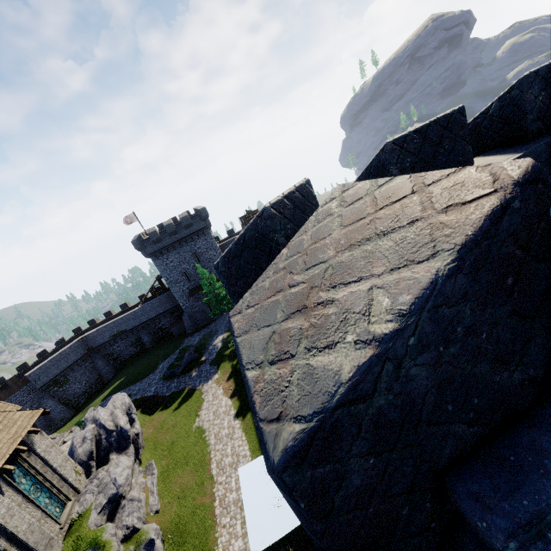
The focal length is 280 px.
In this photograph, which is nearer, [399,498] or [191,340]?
[399,498]

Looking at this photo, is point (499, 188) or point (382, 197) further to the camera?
point (382, 197)

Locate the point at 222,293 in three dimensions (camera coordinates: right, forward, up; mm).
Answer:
(-6997, 36406, -2332)

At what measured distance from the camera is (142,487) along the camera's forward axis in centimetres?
1980

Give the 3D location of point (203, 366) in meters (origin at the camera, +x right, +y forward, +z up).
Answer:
(-8.92, 34.19, -11.27)

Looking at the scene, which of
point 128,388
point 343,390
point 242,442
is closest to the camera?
point 343,390

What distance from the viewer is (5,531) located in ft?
44.4

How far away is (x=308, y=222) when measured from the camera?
2.04m

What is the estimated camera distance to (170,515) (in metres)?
18.4

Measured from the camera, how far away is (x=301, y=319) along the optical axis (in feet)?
4.21

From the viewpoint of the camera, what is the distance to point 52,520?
15922 mm

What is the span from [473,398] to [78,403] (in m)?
57.0

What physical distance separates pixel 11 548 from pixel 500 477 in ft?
73.6

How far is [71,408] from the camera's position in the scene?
4297 centimetres

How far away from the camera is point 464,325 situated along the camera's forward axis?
92 centimetres

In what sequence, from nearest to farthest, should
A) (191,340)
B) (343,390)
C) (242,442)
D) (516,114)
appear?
1. (343,390)
2. (516,114)
3. (242,442)
4. (191,340)

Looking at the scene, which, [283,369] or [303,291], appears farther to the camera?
[303,291]

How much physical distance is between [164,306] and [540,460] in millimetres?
50628

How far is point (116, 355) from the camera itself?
156 feet

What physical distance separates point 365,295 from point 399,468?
25.3 inches

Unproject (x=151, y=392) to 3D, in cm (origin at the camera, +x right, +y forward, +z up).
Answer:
(-1476, 3291, -1393)

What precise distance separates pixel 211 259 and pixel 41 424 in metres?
34.0

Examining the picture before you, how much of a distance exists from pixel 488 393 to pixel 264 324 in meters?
1.01
